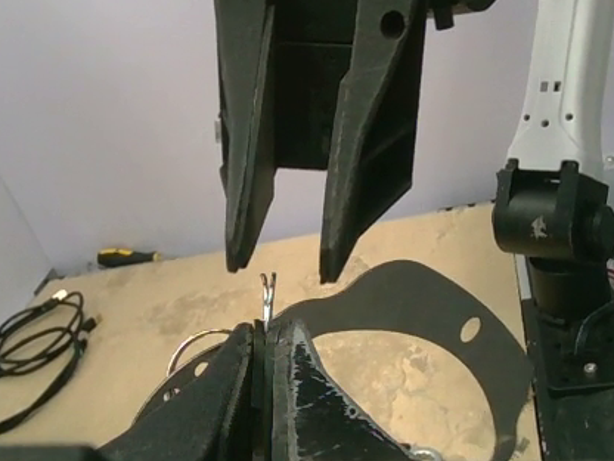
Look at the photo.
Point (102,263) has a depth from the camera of 103.2 cm.
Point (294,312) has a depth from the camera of 72.4 cm.
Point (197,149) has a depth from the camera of 90.1 cm.
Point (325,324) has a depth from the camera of 68.7 cm.
